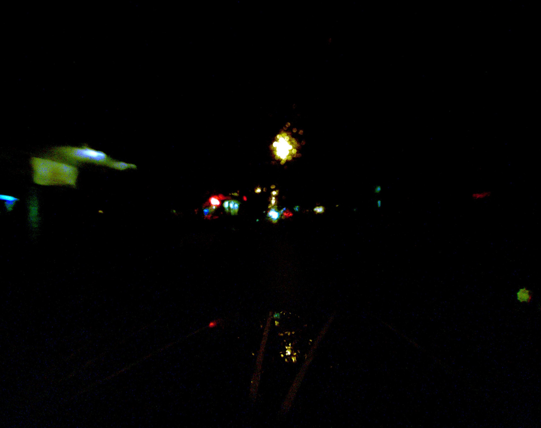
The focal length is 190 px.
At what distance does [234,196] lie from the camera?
98.7 ft

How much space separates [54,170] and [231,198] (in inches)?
755

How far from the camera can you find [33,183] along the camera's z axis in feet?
18.9

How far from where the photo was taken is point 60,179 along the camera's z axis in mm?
6516

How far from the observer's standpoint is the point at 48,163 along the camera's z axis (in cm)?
616

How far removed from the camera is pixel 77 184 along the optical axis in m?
7.01

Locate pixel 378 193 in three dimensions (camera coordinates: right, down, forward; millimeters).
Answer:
(9399, -1992, 16711)

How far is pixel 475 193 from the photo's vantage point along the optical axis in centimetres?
898

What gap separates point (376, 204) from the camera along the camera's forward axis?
1751cm

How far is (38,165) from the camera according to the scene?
5.90 meters

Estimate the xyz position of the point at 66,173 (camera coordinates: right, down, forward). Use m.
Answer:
(-7.22, -1.49, 6.68)

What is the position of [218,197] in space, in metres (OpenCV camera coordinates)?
(-6.22, -2.21, 22.45)

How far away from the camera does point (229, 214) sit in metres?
31.5

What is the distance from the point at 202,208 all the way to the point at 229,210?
39.9 feet
